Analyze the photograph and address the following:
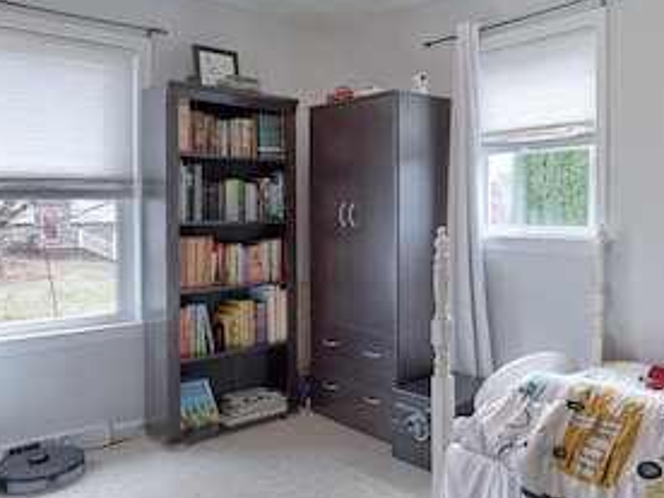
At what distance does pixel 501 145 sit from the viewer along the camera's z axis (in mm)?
3123

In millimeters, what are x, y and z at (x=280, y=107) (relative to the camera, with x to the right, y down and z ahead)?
(-266, -844, 3672)

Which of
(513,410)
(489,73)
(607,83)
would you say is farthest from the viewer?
(489,73)

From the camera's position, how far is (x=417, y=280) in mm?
3248

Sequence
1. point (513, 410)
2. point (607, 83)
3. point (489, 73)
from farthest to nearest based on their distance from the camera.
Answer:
point (489, 73) → point (607, 83) → point (513, 410)

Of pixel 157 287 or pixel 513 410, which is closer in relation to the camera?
pixel 513 410

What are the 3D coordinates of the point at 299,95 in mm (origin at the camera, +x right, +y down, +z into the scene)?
(-177, -1040, 4146)

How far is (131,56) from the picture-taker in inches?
140

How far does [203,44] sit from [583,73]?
2.22 m

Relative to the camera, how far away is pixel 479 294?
3146mm

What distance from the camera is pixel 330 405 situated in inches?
145

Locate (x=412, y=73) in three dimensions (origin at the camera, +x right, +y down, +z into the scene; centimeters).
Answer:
(52, -109, 367)

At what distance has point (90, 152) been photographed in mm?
3467

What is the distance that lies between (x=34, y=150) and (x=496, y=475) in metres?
2.70

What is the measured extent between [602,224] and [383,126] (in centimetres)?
125

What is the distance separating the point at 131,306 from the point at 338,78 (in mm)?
1975

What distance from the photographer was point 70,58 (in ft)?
11.1

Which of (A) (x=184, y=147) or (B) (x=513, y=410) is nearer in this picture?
(B) (x=513, y=410)

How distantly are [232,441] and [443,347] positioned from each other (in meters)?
1.73

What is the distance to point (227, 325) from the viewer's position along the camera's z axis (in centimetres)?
367

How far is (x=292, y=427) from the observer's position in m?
3.59

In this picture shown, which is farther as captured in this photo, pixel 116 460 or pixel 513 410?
pixel 116 460

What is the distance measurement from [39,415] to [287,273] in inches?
54.6
